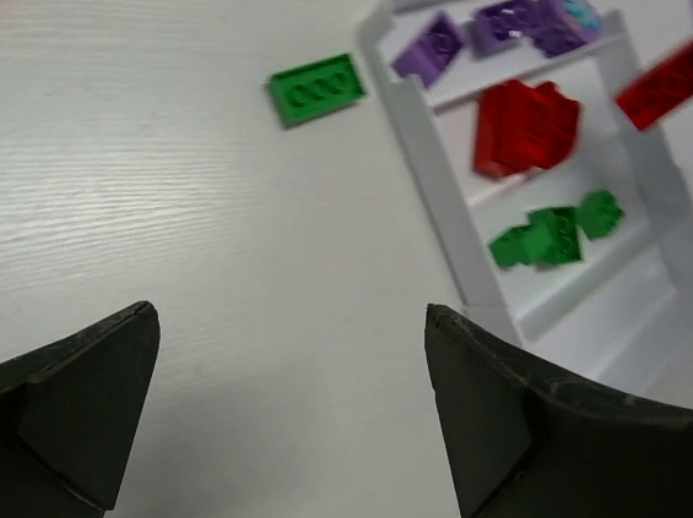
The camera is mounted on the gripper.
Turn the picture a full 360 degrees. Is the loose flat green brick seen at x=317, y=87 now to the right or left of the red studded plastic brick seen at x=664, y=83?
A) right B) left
B) left

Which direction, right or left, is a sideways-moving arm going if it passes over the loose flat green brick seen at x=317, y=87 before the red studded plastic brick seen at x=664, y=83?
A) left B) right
B) right

